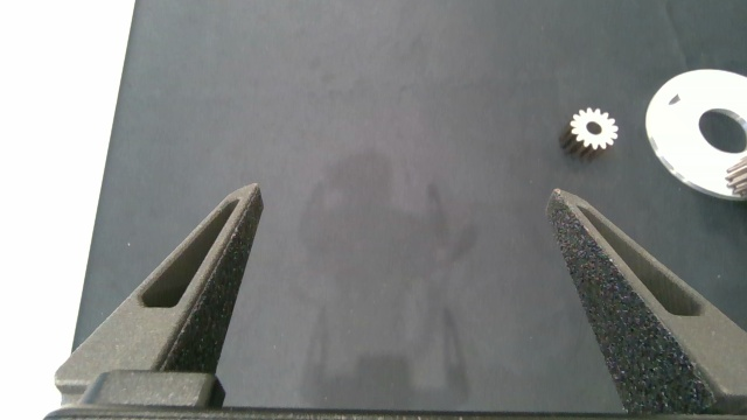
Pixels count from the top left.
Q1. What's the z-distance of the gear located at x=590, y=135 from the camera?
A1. 34.5 cm

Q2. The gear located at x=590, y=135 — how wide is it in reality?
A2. 4.2 cm

